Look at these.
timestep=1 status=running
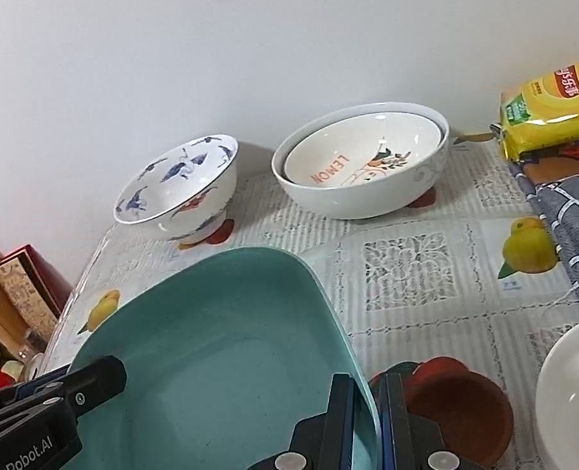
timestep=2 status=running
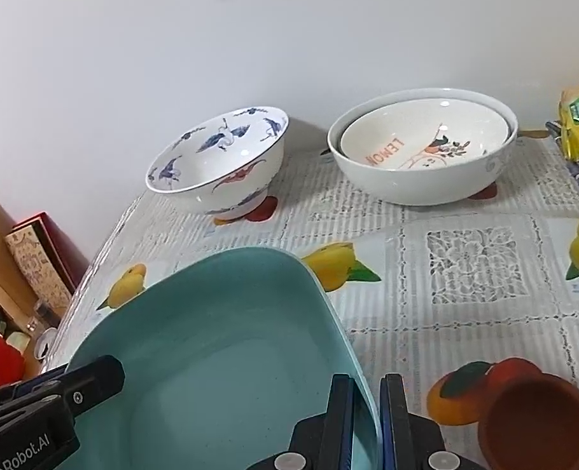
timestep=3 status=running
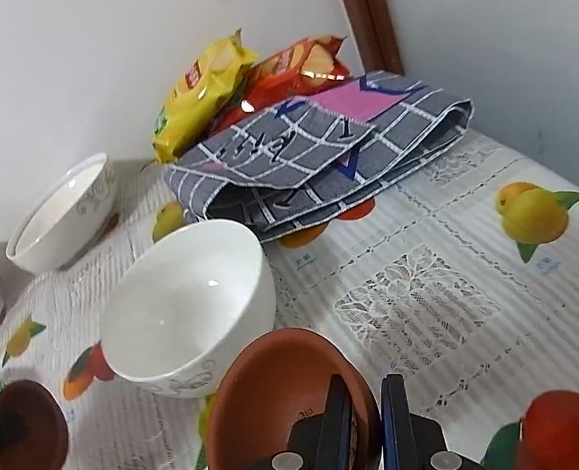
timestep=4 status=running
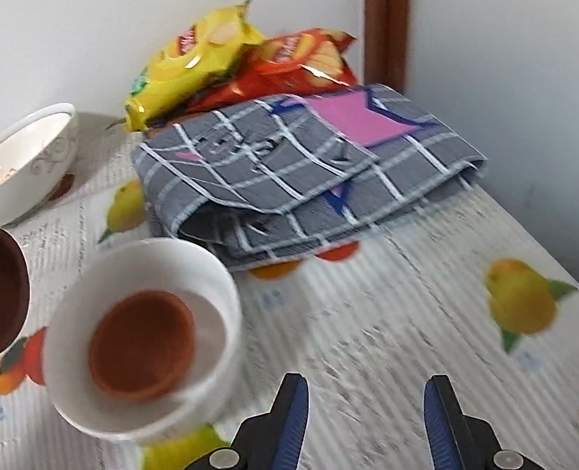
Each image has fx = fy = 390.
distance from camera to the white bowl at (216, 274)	21.4 centimeters
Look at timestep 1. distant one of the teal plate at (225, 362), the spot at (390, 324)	the spot at (390, 324)
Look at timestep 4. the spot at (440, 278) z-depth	25.8 centimeters
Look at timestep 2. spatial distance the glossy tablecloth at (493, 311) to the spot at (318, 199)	23.5 centimeters
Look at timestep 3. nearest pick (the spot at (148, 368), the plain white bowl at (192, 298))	the spot at (148, 368)
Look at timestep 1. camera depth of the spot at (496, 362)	24.1 centimeters
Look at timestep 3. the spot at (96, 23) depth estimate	47.3 centimeters
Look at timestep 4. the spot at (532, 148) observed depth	38.9 centimeters
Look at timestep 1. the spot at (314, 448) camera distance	7.7 centimeters
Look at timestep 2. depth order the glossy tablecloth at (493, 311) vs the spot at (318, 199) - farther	the spot at (318, 199)
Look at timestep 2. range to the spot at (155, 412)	15.5 centimeters
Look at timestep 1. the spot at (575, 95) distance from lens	32.1 centimeters
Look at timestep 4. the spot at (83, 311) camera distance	22.0 centimeters
